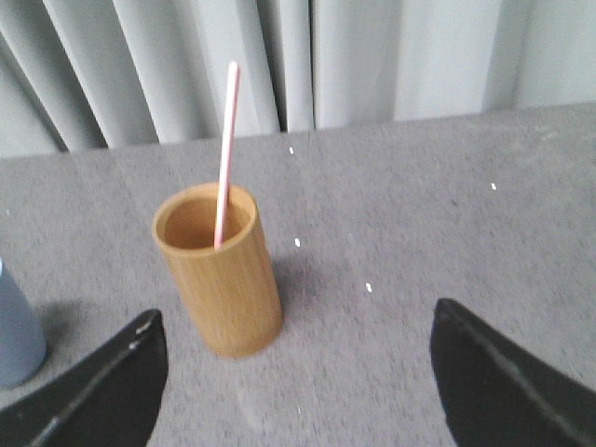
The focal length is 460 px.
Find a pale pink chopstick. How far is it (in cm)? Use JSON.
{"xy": [233, 70], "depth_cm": 34.0}
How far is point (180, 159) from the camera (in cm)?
65.7
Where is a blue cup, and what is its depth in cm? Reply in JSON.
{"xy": [21, 334], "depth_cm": 38.8}
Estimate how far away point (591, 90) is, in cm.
63.1
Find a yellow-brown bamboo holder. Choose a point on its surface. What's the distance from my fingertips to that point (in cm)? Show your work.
Where the fingertips would meet: at (306, 338), depth ~ 11.7 cm
Yellow-brown bamboo holder: at (226, 284), depth ~ 33.6 cm
Ahead = object depth - fingertip depth = 33.6 - 11.7 = 21.9 cm
Right of the fingertips ~ -5.3 cm
Down from the fingertips ~ 2.1 cm
Straight-line distance = sqrt(ahead**2 + right**2 + down**2) = sqrt(21.9**2 + (-5.3)**2 + 2.1**2) = 22.6 cm
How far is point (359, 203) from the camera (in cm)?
53.6
